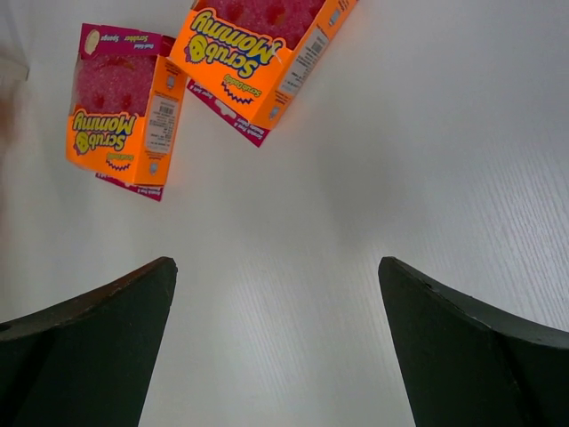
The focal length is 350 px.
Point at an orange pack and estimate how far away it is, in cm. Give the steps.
Pixel: (129, 88)
Endpoints: (114, 178), (137, 30)
Size in pixels = sqrt((137 - 114)^2 + (178 - 30)^2) = 150 px
True size ≈ 13.2 cm
Distance from the camera = focal length * true size / size in pixels = 350 * 13.2 / 150 = 30.8 cm
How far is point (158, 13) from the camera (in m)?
0.342
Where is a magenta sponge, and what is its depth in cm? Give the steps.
Pixel: (113, 82)
Endpoints: (114, 113), (116, 55)
Size in pixels = sqrt((116 - 114)^2 + (113 - 55)^2) = 58 px
True size ≈ 5.2 cm
Distance from the camera = focal length * true size / size in pixels = 350 * 5.2 / 58 = 31.4 cm
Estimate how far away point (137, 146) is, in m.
0.309
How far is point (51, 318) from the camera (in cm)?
8.3
